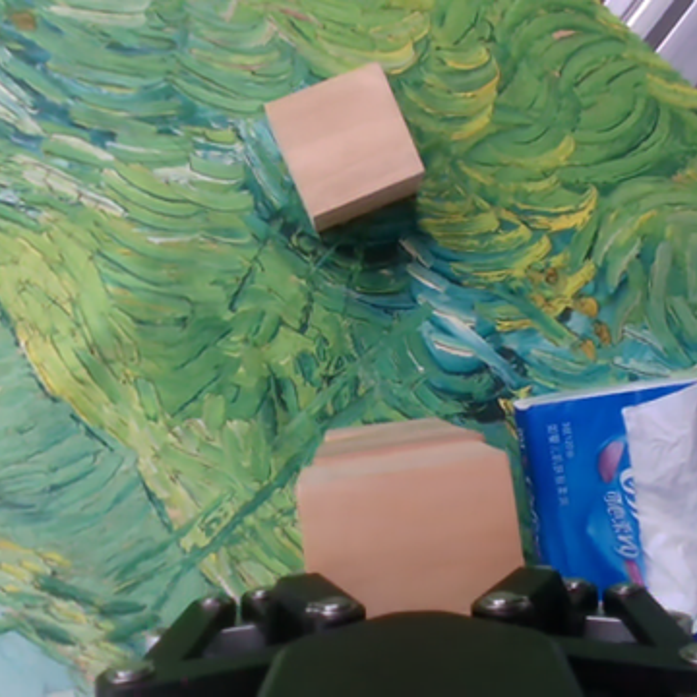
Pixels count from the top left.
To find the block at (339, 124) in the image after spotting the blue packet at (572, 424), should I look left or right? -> left
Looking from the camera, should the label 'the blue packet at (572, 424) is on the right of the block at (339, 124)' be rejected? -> no
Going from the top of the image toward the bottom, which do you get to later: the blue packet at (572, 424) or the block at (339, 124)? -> the blue packet
